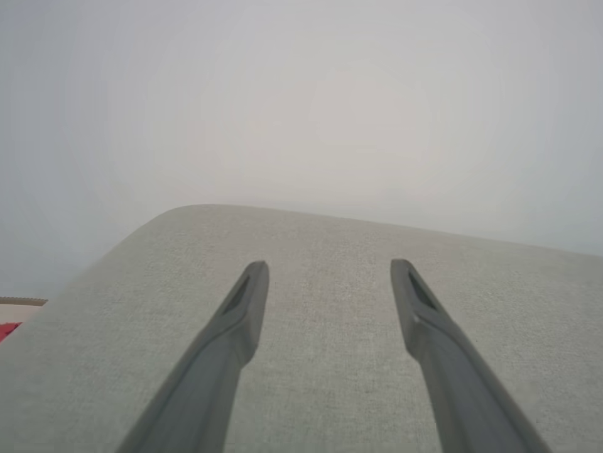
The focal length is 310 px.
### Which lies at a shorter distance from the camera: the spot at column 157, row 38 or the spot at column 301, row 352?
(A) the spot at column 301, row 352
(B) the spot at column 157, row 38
A

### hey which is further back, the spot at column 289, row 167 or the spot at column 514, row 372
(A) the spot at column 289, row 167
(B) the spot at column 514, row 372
A

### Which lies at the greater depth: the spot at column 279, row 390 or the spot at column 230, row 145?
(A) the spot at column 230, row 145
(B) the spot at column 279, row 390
A

